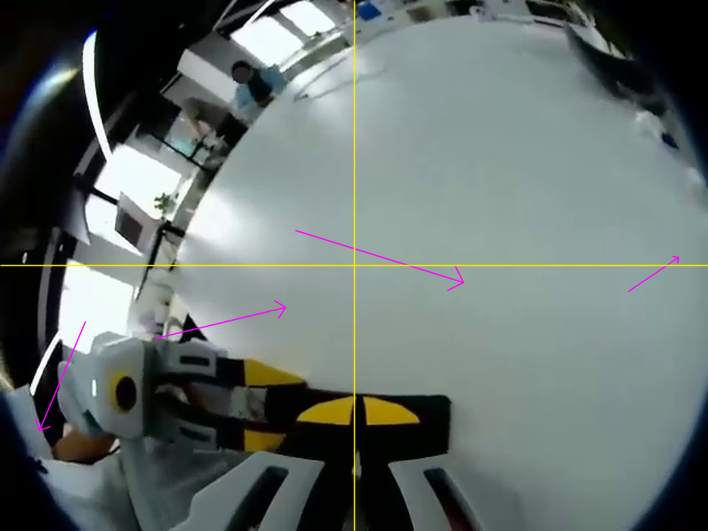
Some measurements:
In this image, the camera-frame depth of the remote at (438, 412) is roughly 10.8 centimeters.
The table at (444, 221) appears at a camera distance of 15.5 centimeters.
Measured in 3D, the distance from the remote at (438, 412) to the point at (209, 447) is 13.9 centimeters.
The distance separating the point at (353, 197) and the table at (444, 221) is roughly 9.8 centimeters.
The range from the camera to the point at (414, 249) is 16.2 centimeters.
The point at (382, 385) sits 14.3 centimeters from the camera.
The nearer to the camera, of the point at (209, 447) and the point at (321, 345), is the point at (209, 447).
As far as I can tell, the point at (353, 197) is 21.6 centimeters from the camera.
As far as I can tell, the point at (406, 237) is 16.9 centimeters from the camera.
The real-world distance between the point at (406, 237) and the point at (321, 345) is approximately 10.7 centimeters.
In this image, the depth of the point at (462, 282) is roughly 13.5 centimeters.
